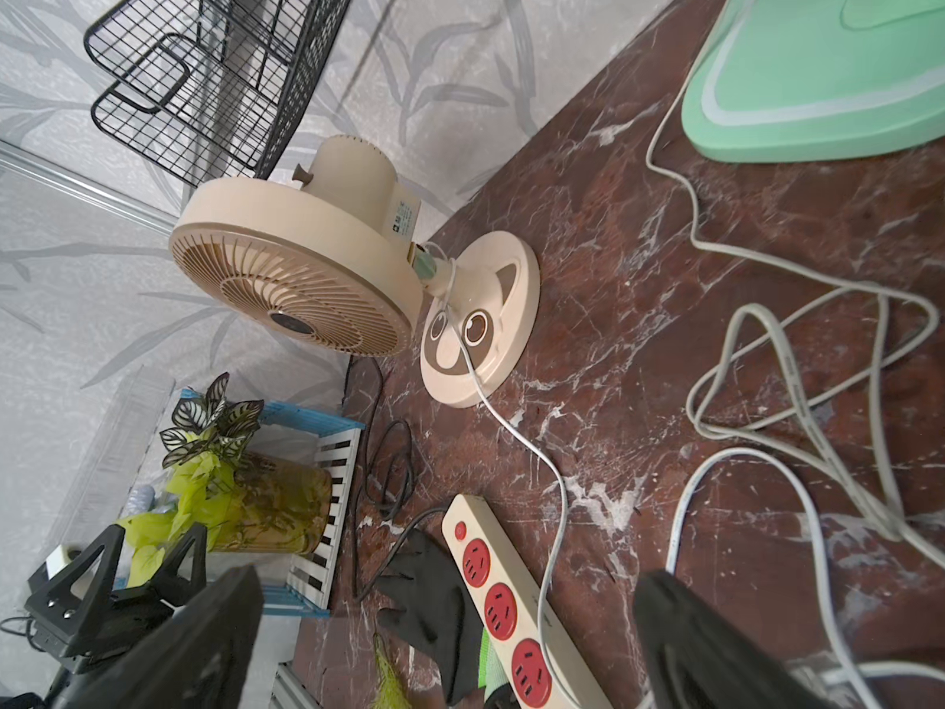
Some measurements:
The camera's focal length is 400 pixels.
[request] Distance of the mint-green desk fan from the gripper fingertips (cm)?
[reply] 34.3 cm
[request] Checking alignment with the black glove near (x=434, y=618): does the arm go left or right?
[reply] Left
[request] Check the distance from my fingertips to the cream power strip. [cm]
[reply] 26.4 cm
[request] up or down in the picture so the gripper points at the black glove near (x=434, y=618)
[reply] Down
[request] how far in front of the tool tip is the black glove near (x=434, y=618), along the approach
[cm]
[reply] 18.9 cm
